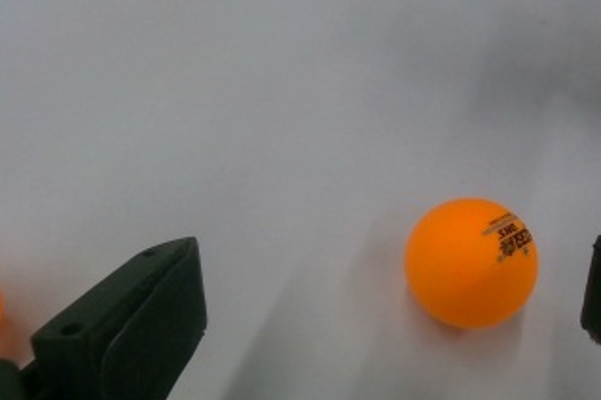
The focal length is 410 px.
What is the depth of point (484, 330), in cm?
14.1
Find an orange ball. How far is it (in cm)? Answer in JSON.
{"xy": [473, 253], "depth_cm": 11.2}
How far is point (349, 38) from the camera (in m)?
0.248
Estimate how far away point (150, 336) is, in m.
0.070
